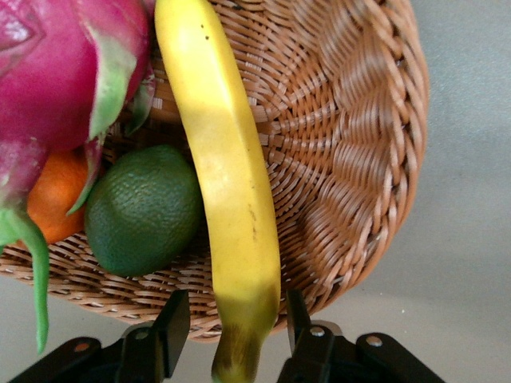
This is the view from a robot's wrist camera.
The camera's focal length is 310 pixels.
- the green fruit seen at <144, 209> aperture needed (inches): 3.0
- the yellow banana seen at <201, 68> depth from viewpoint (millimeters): 139
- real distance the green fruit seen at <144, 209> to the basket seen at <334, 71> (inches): 5.0
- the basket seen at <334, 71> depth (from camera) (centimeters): 17.2
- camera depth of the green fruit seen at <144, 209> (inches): 6.4
